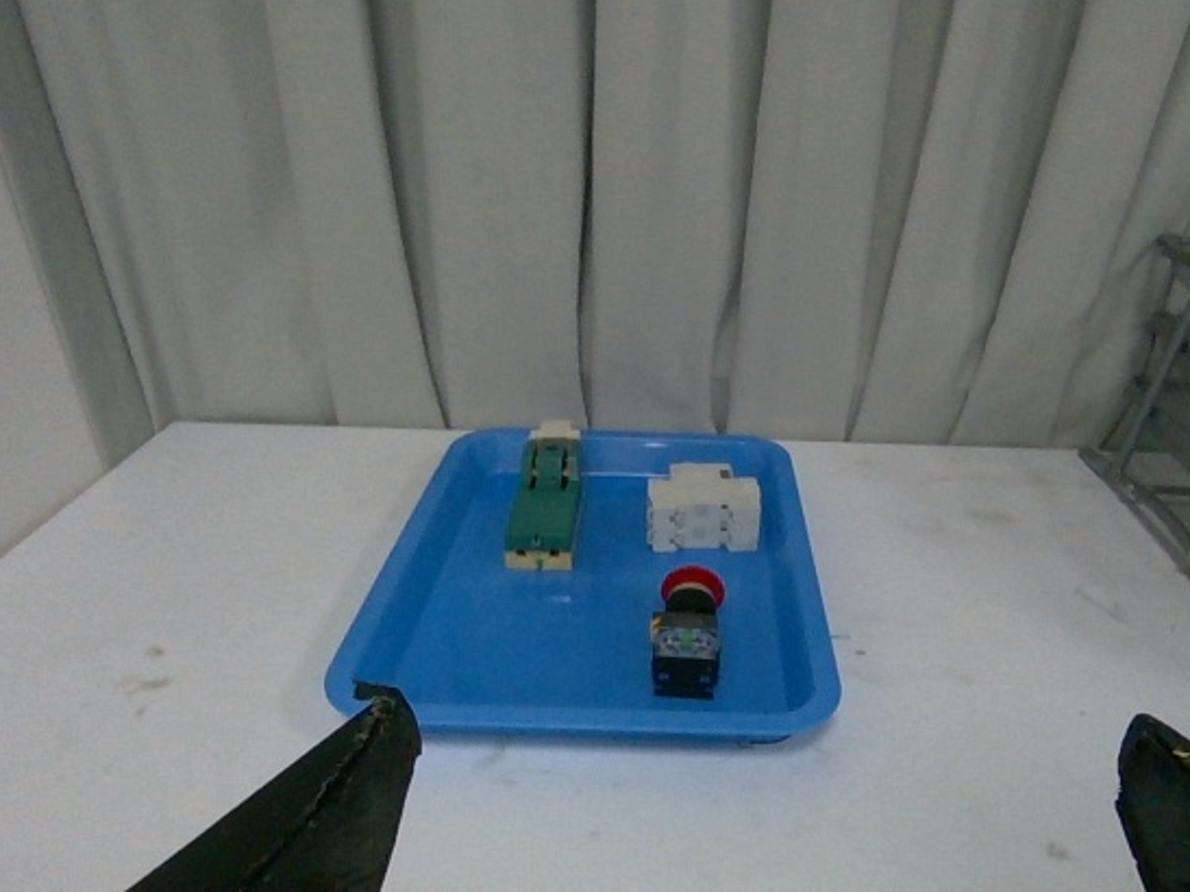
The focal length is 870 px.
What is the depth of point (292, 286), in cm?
68.6
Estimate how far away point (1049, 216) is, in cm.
62.6
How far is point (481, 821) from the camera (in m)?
0.406
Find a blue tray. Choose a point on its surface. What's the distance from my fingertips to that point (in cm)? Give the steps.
Where the fingertips would meet: pixel (750, 707), depth: about 10.2 cm
Blue tray: pixel (481, 640), depth: about 51.5 cm
Ahead = object depth - fingertip depth = 51.5 - 10.2 = 41.3 cm
Right of the fingertips: about -12.3 cm
Down from the fingertips: about 4.8 cm
Total distance = sqrt(ahead^2 + right^2 + down^2) = sqrt(41.3^2 + (-12.3)^2 + 4.8^2) = 43.4 cm
